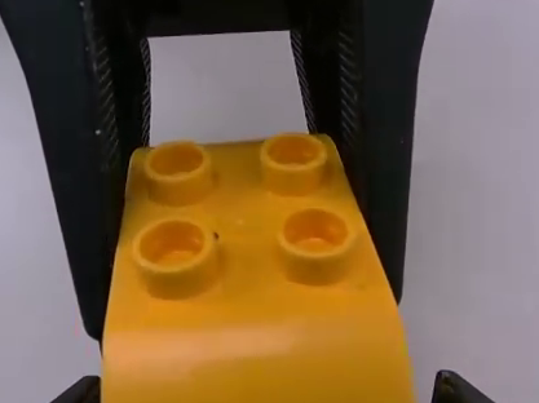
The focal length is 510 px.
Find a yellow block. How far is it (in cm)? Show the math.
Pixel: (259, 386)
Edges: (105, 328), (402, 328)
Size in pixels = 402 - 105 = 297 px
True size ≈ 3.5 cm
Distance = focal length × true size / size in pixels = 510 × 3.5 / 297 = 6.0 cm
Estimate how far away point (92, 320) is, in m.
0.07
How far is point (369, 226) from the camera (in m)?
0.07
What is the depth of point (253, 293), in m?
0.06
